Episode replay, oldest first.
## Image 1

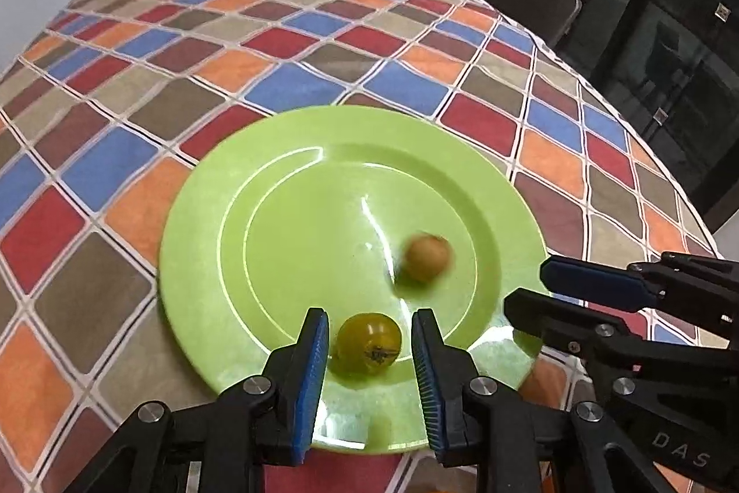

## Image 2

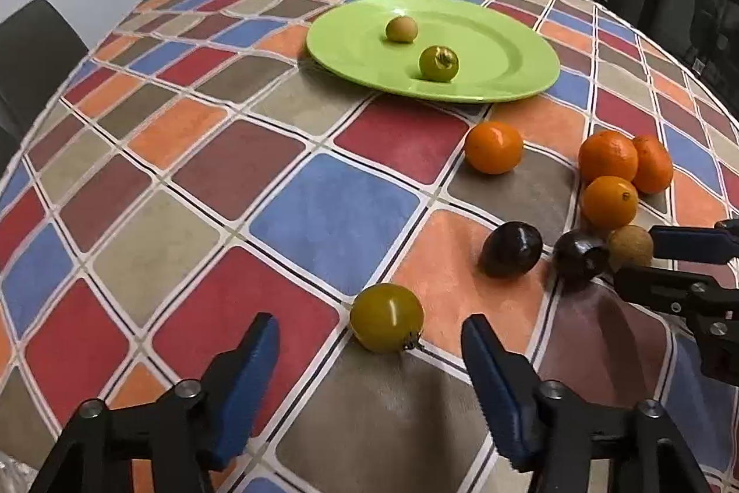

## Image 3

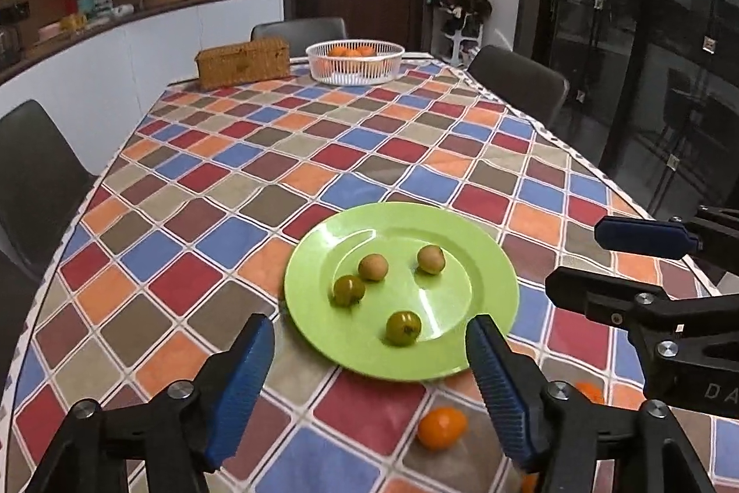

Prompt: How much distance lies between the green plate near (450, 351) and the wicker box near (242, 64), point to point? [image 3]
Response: 871 millimetres

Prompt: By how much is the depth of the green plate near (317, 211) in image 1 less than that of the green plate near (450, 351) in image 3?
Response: 62 millimetres

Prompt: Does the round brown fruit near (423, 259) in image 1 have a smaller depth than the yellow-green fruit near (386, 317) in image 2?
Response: no

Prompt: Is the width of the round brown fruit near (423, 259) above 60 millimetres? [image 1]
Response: no

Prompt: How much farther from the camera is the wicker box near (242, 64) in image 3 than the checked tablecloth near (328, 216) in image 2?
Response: 652 millimetres

